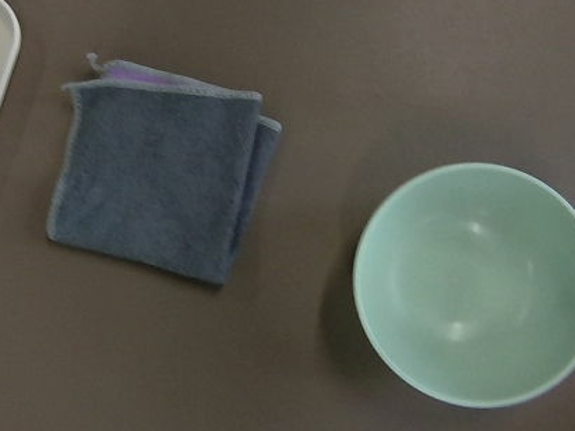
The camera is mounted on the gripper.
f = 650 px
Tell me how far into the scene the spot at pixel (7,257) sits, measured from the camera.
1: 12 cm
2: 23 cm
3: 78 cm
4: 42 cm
4
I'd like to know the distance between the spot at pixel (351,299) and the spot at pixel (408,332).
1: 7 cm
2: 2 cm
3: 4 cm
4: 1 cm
3
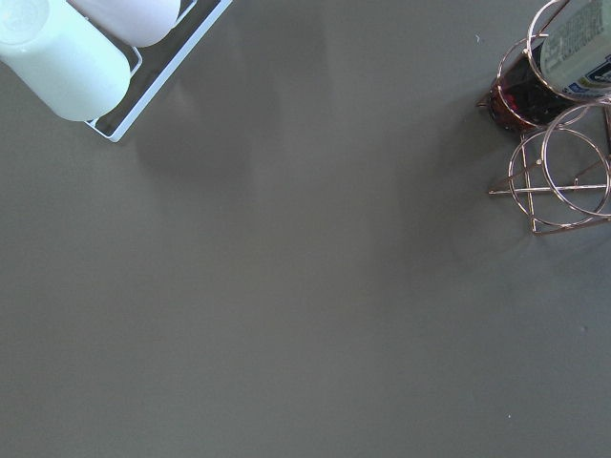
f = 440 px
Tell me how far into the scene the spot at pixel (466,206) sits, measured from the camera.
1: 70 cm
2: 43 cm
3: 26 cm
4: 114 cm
2
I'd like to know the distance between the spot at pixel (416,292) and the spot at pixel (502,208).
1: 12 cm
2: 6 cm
1
